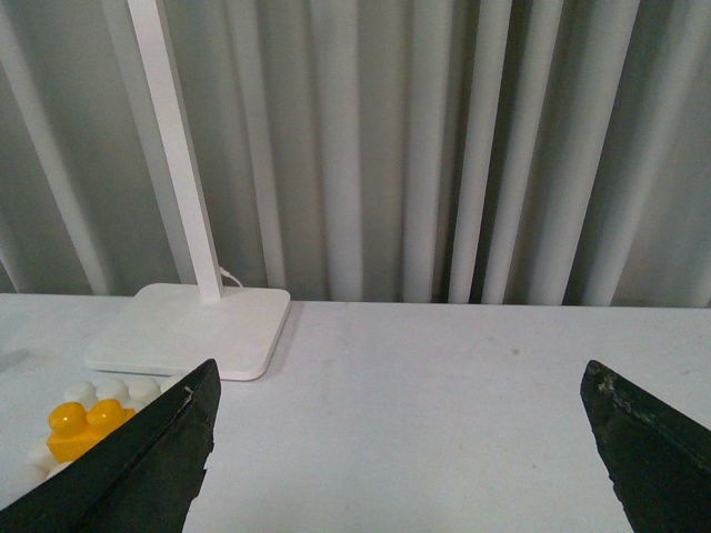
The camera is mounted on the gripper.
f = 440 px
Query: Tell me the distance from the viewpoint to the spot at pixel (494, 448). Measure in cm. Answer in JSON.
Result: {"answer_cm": 39.9}
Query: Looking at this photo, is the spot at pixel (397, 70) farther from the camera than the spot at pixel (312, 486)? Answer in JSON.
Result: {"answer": true}
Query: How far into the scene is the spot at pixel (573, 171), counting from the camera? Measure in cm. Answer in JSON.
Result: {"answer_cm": 50.0}
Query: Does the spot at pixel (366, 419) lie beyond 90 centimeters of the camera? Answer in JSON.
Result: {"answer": false}
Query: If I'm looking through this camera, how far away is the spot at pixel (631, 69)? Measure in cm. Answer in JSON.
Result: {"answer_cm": 47.8}
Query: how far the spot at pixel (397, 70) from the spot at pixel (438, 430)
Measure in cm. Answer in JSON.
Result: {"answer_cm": 39.5}
